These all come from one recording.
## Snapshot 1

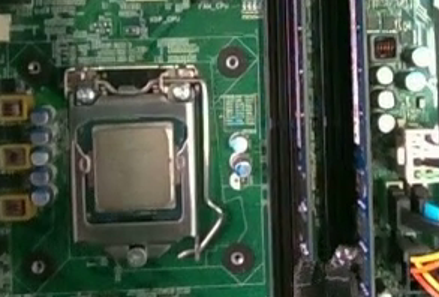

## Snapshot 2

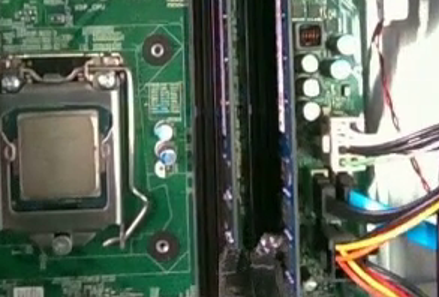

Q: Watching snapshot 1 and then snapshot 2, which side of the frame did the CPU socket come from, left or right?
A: Right
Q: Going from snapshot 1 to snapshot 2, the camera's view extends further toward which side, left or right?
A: Right
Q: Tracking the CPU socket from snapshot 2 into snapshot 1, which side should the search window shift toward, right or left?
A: Right
